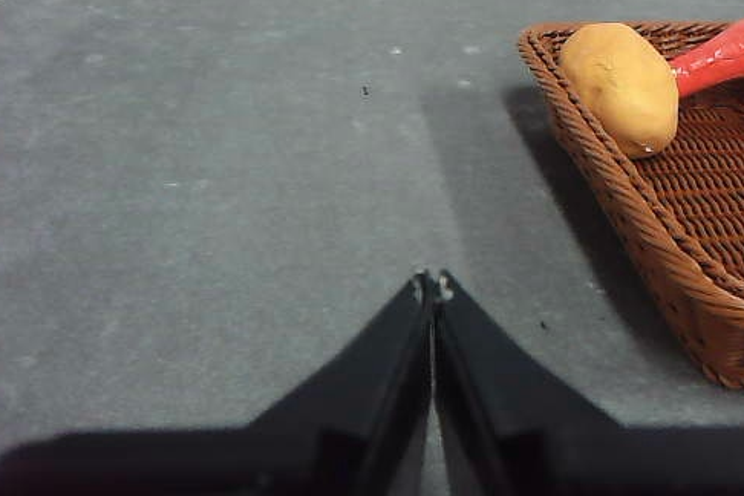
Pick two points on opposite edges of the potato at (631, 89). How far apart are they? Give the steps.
Physical size ≈ 8.7 cm
Edge pixels: (580, 27), (671, 139)
Apparent size = sqrt((671 - 580)^2 + (139 - 27)^2) = 144 px
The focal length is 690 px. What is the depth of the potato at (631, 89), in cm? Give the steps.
Depth = focal length * physical size / apparent size = 690 * 8.7 / 144 = 41.7 cm
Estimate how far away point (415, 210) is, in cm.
37.9
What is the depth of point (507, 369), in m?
0.092
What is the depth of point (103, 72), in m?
0.510
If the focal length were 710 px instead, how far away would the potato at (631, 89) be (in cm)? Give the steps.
Depth = focal length * physical size / apparent size = 710 * 8.7 / 144 = 42.9 cm
